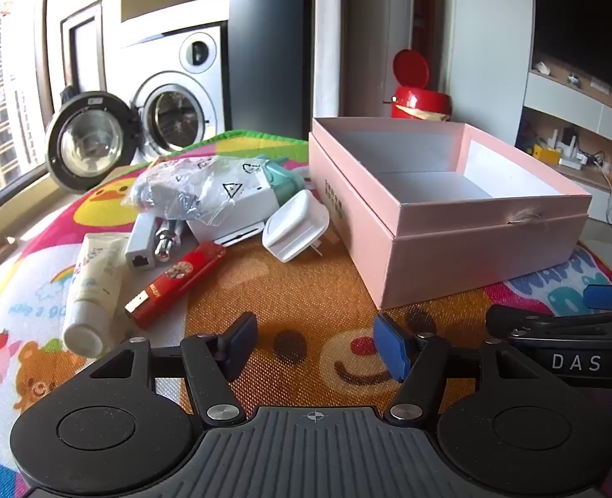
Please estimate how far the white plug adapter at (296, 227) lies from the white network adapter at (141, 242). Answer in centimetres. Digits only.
11.3
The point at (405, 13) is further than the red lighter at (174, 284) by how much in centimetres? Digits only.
86.4
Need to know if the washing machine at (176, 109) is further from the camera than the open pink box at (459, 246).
Yes
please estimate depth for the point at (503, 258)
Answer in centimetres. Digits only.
17.8
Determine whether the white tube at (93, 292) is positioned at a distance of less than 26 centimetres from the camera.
Yes
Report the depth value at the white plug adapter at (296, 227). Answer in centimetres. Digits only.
19.5
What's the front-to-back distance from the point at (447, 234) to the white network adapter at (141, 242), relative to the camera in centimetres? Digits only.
4.9
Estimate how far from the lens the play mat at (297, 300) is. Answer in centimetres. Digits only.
18.7
